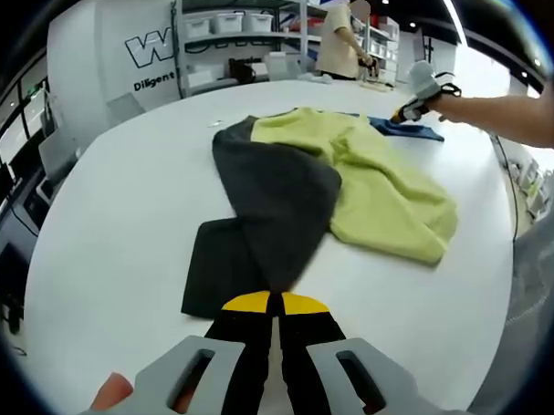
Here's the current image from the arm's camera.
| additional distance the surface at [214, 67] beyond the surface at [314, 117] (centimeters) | 140.1 |
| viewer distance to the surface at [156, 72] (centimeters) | 156.4 |
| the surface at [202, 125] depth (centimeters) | 38.5 |
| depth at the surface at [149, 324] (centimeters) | 10.0 |
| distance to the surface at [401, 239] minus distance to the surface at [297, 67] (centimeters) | -163.0 |
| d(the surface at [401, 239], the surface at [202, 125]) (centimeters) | 42.4 |
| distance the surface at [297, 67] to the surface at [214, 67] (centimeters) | 94.4 |
